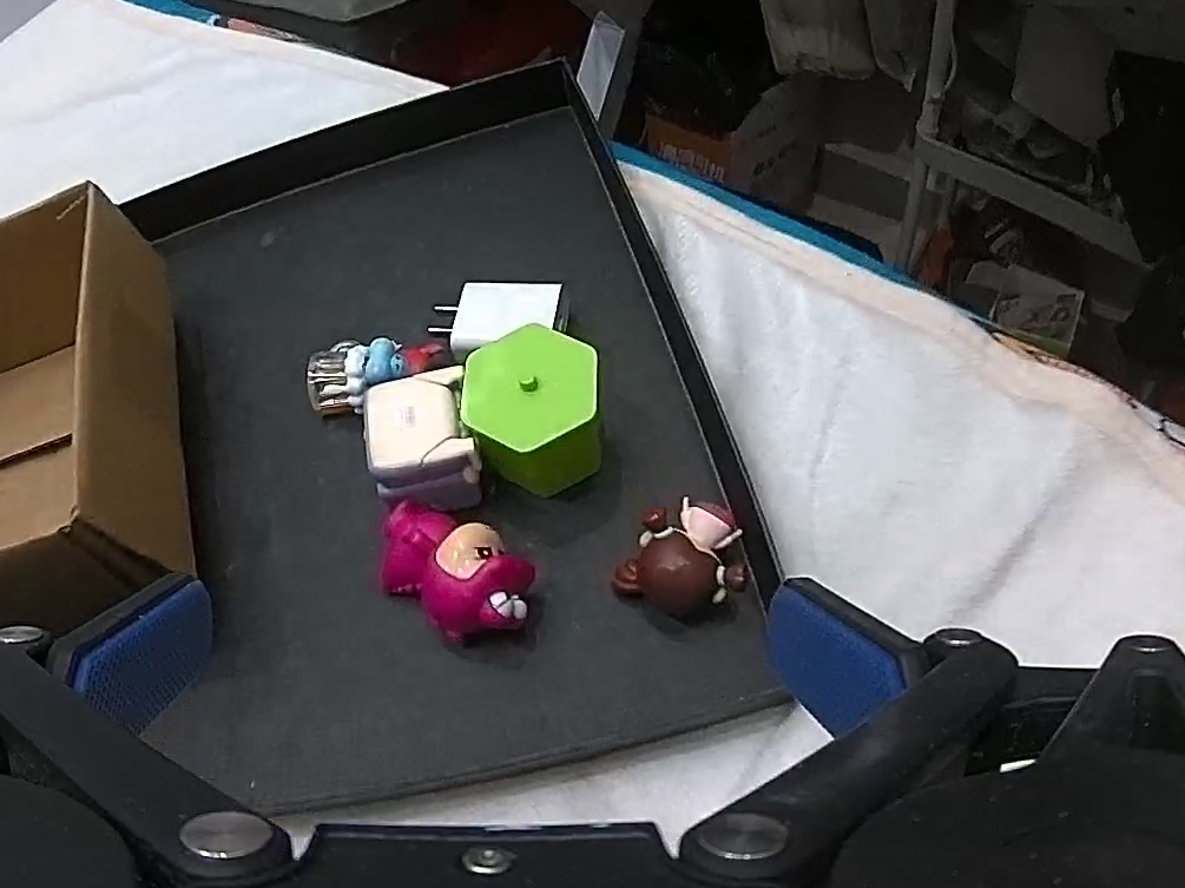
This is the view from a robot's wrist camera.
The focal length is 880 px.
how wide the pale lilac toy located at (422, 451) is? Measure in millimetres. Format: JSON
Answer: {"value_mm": 40}
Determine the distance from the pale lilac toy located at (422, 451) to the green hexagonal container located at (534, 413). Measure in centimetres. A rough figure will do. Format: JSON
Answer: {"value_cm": 4}
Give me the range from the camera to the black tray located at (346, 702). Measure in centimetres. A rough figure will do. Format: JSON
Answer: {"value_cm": 31}
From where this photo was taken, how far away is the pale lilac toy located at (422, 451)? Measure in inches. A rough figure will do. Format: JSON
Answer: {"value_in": 13}
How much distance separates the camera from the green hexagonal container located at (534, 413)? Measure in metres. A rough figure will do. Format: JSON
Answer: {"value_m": 0.32}
